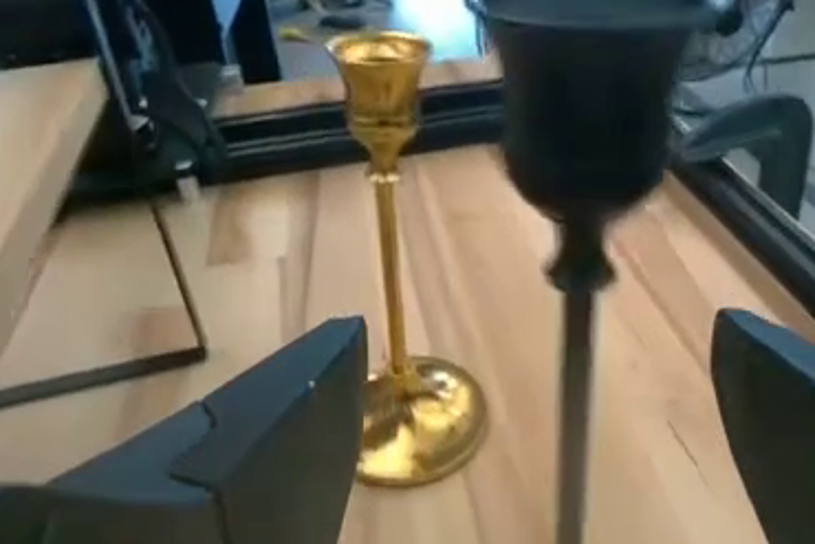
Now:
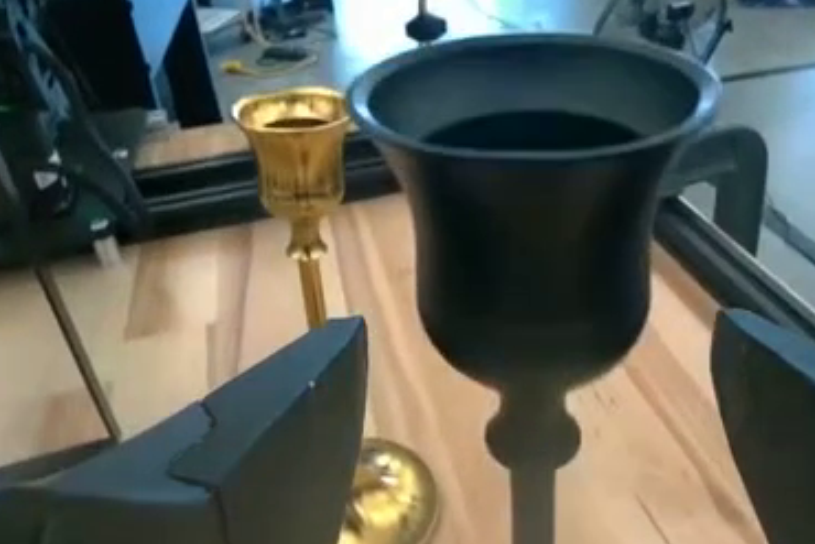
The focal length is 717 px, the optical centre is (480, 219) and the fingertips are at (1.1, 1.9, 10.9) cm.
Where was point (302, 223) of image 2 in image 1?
[381, 148]
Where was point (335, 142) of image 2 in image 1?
[413, 76]
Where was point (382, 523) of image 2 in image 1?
[433, 426]
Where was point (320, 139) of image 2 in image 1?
[401, 72]
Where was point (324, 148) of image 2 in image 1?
[404, 81]
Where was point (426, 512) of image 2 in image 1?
[473, 422]
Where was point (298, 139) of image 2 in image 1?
[382, 72]
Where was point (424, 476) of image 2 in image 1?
[473, 392]
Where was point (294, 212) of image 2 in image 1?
[374, 137]
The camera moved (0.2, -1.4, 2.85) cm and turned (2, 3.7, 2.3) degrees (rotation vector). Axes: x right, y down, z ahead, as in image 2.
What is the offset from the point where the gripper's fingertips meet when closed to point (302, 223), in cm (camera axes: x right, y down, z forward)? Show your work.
Same point in image 1: (381, 148)
Lens distortion: small
Without the rotation = (381, 148) rotated by (-2, -3.7, -2.3) degrees = (331, 178)
Disparity in y = 178 - 223 = -45 px
Pixels from centre = 178 - 219 = -41 px
Depth = (focal length * move down - pixels from centre * move ahead) / disparity = (717 * (-1.4) - (-41) * 2.85) / (-45) = (-1003.8 - (-116.85)) / (-45) = -886.95 / (-45) = 19.7 cm
Right of the camera = (x - centre x) * depth / focal length = (302 - 480) * 19.7 / 717 = -4.9 cm
Down from the camera = (y - centre y) * depth / focal length = (223 - 219) * 19.7 / 717 = 0.1 cm
From the fingertips = (right, down, depth) - fingertips = (-4.9, 0.1, 19.7) - (1.1, 1.9, 10.9) = (-6.0, -1.8, 8.8) cm
Would closing now pinch that exact spot? no
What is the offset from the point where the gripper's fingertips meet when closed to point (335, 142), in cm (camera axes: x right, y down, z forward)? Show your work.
Same point in image 1: (413, 76)
Lens distortion: small
Without the rotation = (413, 76) rotated by (-2, -3.7, -2.3) degrees = (361, 105)
Disparity in y = 105 - 142 = -37 px
Pixels from centre = 105 - 219 = -114 px
Depth = (focal length * move down - pixels from centre * move ahead) / disparity = (717 * (-1.4) - (-114) * 2.85) / (-37) = (-1003.8 - (-324.9)) / (-37) = -678.9 / (-37) = 18.3 cm
Right of the camera = (x - centre x) * depth / focal length = (335 - 480) * 18.3 / 717 = -3.7 cm
Down from the camera = (y - centre y) * depth / focal length = (142 - 219) * 18.3 / 717 = -2.0 cm
From the fingertips = (right, down, depth) - fingertips = (-3.7, -2.0, 18.3) - (1.1, 1.9, 10.9) = (-4.8, -3.9, 7.4) cm
Would closing now pinch that exact spot? no
